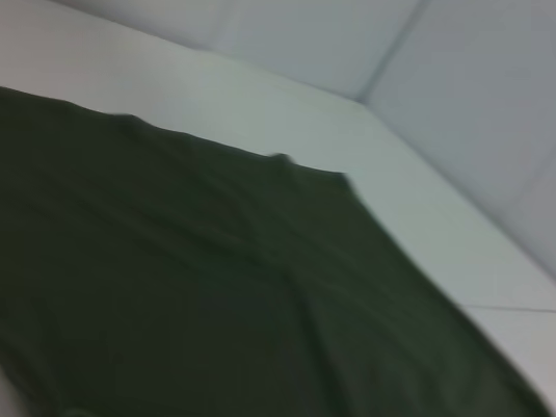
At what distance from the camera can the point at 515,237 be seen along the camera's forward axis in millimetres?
1012

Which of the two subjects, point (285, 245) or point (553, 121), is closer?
point (285, 245)

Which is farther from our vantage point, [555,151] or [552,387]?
[555,151]

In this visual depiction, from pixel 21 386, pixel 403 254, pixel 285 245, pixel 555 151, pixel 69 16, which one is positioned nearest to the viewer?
pixel 21 386

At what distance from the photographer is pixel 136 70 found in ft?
2.640

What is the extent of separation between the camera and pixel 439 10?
1.172m

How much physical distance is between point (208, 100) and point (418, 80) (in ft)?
1.630

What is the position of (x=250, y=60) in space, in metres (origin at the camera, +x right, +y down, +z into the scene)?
(-0.047, -0.255, 1.097)

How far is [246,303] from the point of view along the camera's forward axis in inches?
19.27

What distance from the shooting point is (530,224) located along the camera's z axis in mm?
998

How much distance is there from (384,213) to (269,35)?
42.8cm

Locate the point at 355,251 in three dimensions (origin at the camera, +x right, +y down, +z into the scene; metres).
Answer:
(0.083, 0.045, 0.675)

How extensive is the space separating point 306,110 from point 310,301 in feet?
1.844

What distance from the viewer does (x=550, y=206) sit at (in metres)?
0.981

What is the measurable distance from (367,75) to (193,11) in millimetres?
412

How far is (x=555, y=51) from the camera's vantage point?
1014mm

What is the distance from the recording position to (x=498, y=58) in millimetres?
1080

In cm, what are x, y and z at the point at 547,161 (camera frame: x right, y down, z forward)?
(41.3, -7.2, 99.7)

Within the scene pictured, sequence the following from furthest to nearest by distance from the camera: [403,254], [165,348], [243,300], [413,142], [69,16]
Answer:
[413,142], [69,16], [403,254], [243,300], [165,348]

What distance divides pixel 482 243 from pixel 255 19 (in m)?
0.507

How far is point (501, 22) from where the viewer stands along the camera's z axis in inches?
42.67

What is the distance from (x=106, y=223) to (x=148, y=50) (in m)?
0.477

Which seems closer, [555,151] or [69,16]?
[69,16]
